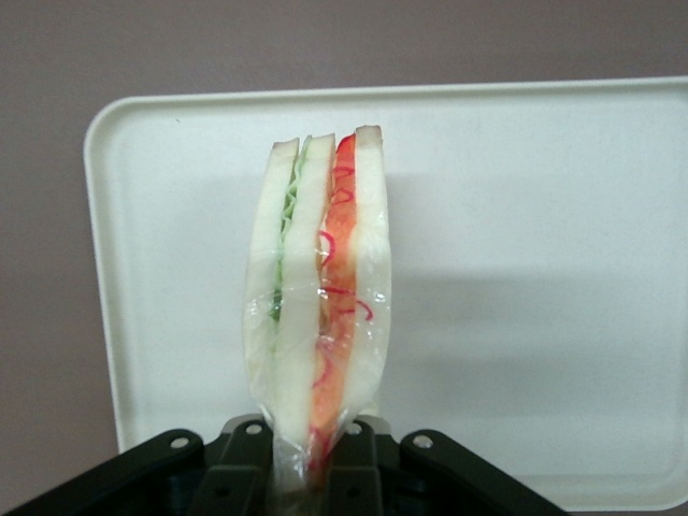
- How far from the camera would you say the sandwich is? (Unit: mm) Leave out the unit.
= 126
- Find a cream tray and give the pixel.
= column 539, row 215
